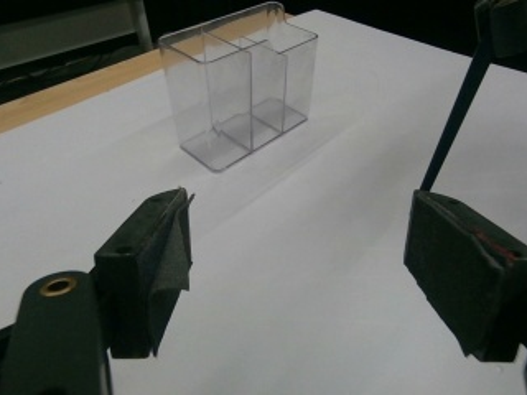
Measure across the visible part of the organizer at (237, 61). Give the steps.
Real span ~ 13.2 cm
Edge pixels: (173, 109), (313, 64)
Span in the image = sqrt((313 - 173)**2 + (109 - 64)**2) = 147 px
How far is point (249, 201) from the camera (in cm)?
29.1
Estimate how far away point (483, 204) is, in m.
0.29
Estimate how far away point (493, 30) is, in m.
0.15
